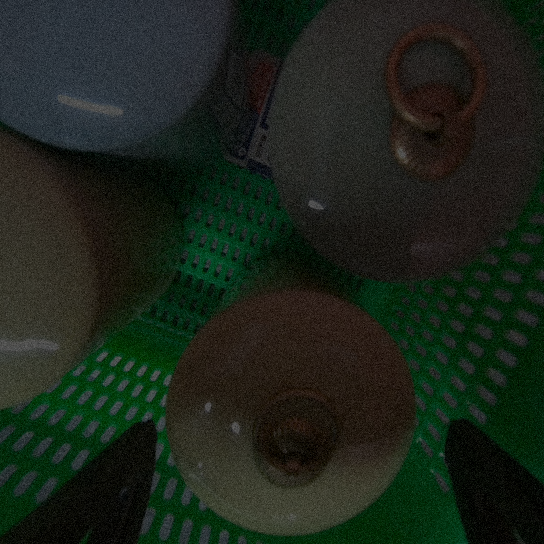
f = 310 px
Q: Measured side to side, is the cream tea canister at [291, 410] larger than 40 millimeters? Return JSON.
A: {"result": true}
